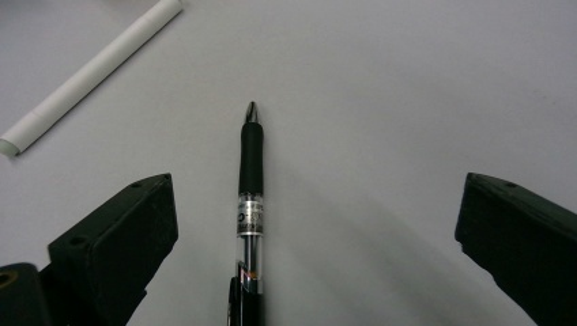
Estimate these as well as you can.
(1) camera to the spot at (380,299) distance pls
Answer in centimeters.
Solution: ~12 cm
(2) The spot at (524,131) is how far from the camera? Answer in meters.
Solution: ~0.14 m
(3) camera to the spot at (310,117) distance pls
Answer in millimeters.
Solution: ~160 mm
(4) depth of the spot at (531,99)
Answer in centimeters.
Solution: ~15 cm
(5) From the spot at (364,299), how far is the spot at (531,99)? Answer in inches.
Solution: ~5 in
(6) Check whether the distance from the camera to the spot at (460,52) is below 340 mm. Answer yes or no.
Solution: yes
